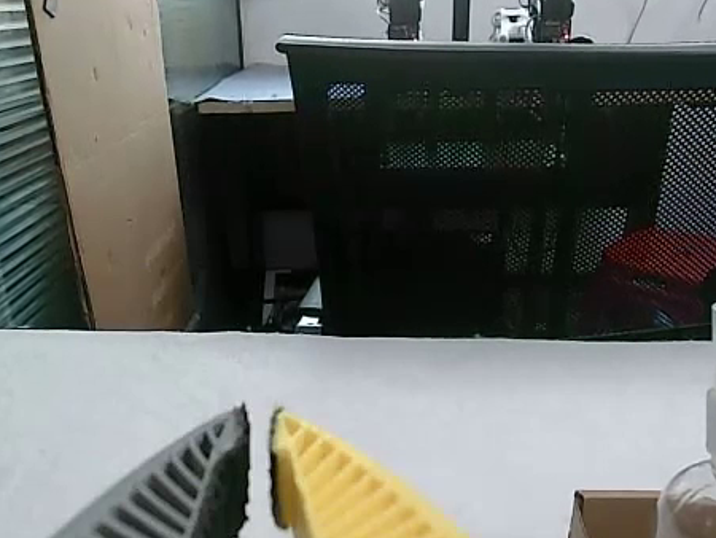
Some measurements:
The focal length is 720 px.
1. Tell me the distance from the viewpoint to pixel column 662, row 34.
1884 millimeters
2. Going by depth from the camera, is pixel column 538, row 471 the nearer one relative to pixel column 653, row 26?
yes
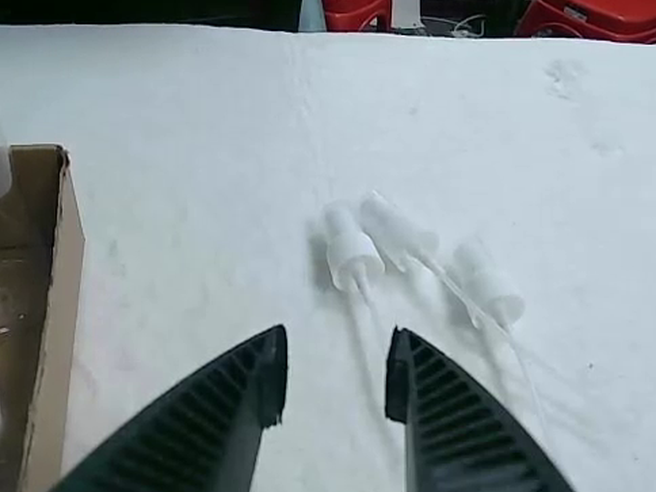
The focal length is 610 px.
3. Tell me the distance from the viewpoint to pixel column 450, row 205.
368 millimeters
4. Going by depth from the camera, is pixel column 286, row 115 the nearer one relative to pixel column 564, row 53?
yes
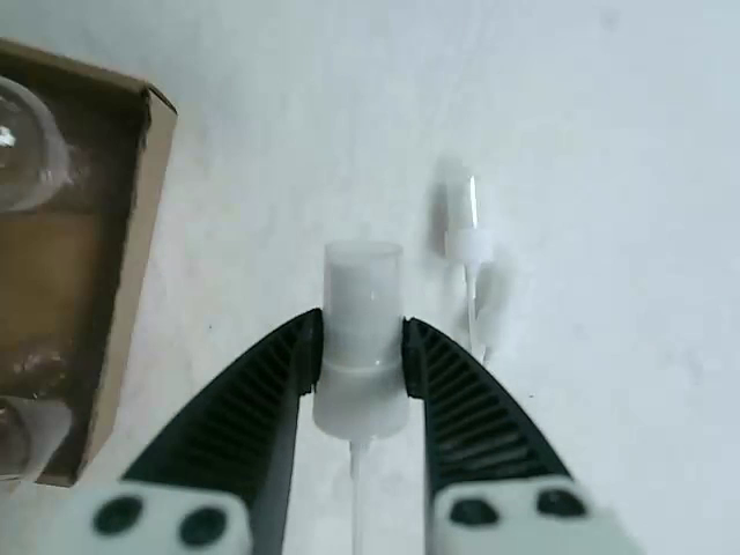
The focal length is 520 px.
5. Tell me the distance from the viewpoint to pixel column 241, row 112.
280 millimeters
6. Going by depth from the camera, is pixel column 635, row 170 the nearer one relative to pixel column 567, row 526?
no
